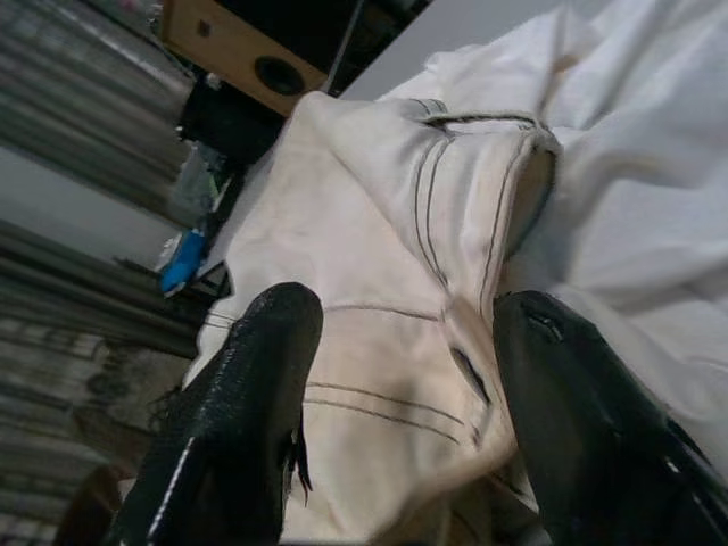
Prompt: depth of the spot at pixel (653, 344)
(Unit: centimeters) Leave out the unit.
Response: 13.8

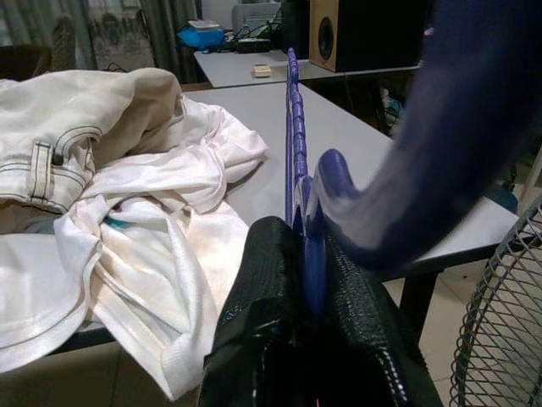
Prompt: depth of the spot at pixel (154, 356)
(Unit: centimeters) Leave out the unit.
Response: 20.1

